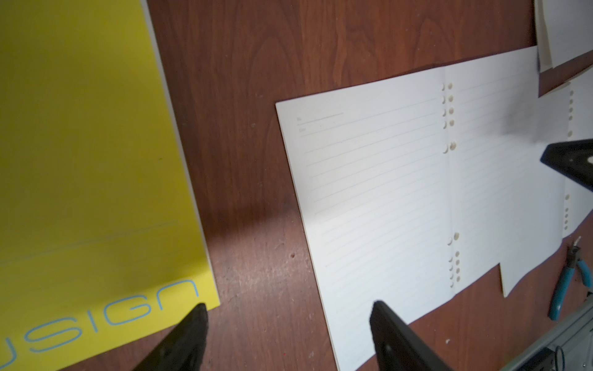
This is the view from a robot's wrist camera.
Approach-axis distance from fingertips to the page at (365, 135), please. Use cm. Answer in JSON.
Answer:
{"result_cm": 9}
wrist cam says up or down from the tool axis for the page at (365, 135)? Answer in JSON.
Answer:
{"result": "up"}
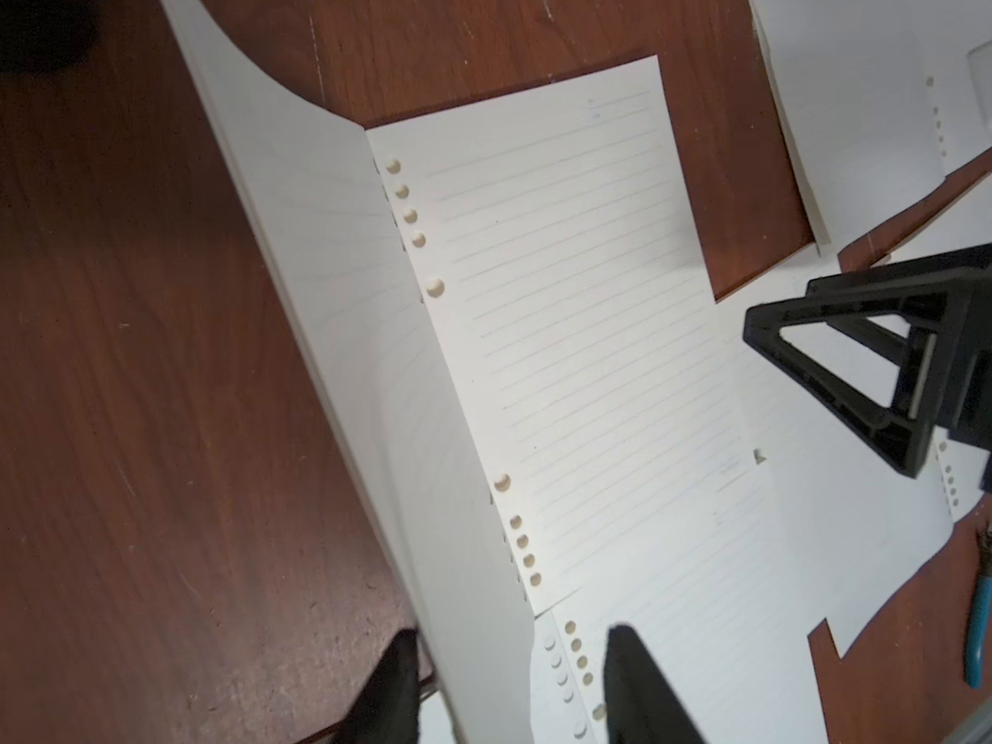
Approach-axis distance from fingertips to the page at (534, 184), please. Use cm. Answer in JSON.
Answer:
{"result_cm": 18}
wrist cam says up or down from the tool axis for the page at (534, 184)? Answer in JSON.
Answer:
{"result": "up"}
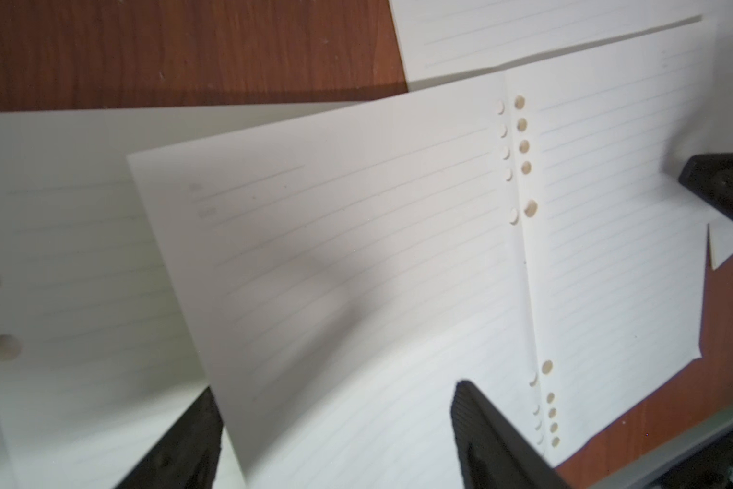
Approach-axis distance from fingertips to the page at (338, 235), please. Use cm. Answer in JSON.
Answer:
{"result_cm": 4}
wrist cam says up or down from the tool axis for the page at (338, 235)? Answer in JSON.
Answer:
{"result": "up"}
